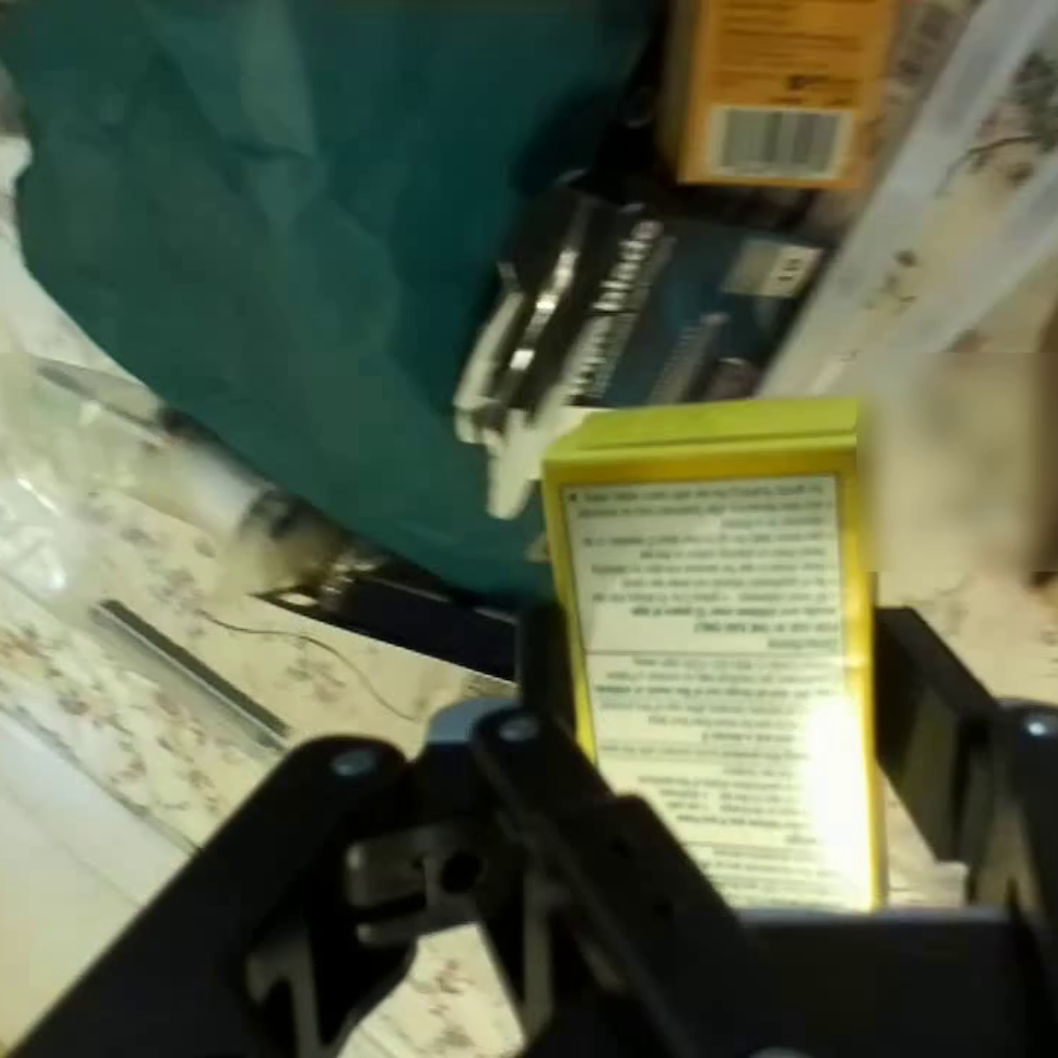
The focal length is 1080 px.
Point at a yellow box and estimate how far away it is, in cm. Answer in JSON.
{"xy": [775, 60], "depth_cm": 27.4}
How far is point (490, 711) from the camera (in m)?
0.128
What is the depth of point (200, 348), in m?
0.375
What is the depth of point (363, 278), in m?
0.304
